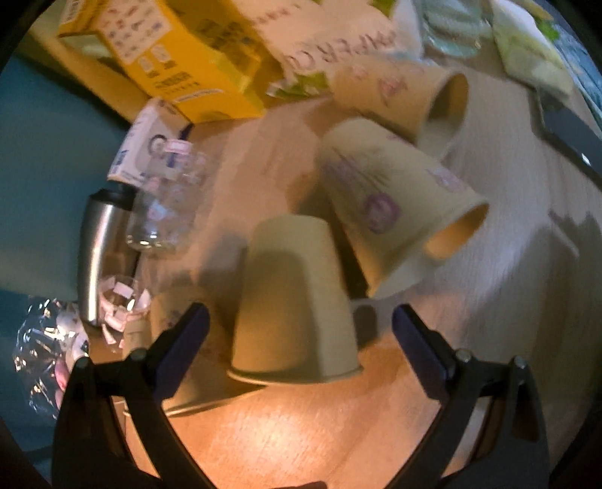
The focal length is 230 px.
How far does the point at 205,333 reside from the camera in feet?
0.337

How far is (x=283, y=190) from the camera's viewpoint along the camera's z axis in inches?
7.26

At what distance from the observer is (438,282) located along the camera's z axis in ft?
0.405

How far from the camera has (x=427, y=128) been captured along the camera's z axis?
0.465ft

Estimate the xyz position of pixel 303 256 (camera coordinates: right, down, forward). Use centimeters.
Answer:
(0.2, 0.5, 10.4)

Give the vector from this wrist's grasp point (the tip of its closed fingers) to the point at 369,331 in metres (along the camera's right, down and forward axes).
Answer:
(0.043, 0.019, 0.002)

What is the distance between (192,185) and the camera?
0.206 metres

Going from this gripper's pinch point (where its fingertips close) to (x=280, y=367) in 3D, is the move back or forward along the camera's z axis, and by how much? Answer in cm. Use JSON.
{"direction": "back", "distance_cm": 4.9}

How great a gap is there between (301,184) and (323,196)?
0.023m

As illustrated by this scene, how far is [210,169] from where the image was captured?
8.95 inches

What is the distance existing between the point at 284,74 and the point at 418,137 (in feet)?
0.571

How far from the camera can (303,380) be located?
0.077 meters

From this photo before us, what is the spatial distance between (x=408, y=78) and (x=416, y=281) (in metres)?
0.121

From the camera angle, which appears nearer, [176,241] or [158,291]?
[176,241]

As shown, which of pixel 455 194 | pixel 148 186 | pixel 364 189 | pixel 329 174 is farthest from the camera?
pixel 148 186

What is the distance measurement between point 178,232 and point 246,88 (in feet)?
0.503

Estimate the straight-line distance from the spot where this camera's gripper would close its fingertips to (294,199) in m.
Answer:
0.085

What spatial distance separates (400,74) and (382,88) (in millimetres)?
16

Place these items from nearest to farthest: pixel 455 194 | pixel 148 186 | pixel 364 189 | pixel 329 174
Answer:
1. pixel 455 194
2. pixel 364 189
3. pixel 329 174
4. pixel 148 186

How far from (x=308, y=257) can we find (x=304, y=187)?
8.9 cm

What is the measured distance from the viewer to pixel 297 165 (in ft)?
0.609

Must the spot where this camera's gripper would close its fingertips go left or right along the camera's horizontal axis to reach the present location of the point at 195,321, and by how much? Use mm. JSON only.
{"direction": "left", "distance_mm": 47}

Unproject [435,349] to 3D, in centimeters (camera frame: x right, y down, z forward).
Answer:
(5.1, 3.9, 6.9)

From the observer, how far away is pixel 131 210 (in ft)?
0.657

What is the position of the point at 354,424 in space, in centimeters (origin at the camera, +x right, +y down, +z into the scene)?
(3.7, 12.0, 11.7)

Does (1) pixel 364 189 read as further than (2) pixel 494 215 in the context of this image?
No

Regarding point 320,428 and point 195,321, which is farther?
point 320,428
